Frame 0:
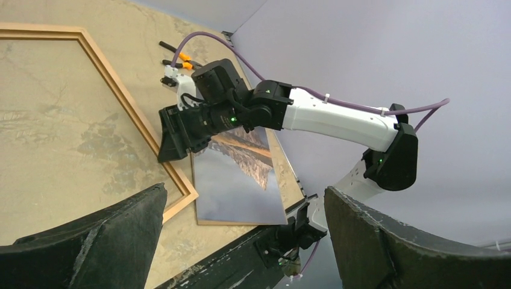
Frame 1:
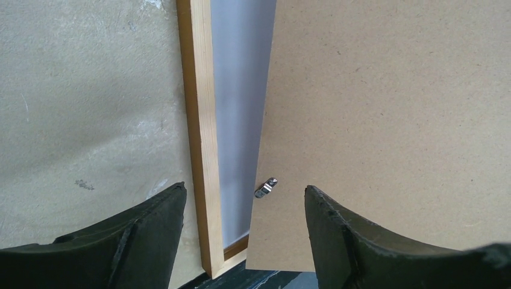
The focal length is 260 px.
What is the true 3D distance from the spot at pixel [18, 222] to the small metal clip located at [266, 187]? 16.0 cm
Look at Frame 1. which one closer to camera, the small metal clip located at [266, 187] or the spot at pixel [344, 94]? The spot at pixel [344, 94]
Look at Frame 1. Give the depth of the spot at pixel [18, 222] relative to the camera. 15.4 cm
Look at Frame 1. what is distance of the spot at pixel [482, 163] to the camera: 19.7 cm
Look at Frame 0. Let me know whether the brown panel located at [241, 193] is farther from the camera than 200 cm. No
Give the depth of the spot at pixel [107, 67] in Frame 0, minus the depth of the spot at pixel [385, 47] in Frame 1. 38.3 cm
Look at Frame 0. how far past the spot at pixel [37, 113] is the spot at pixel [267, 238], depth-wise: 24.8 cm
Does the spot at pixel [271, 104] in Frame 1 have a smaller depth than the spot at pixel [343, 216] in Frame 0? No
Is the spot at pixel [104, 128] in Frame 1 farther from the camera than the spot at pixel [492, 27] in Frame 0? No
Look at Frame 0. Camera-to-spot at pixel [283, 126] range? 42.7 cm
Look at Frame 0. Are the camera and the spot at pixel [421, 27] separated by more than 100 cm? No
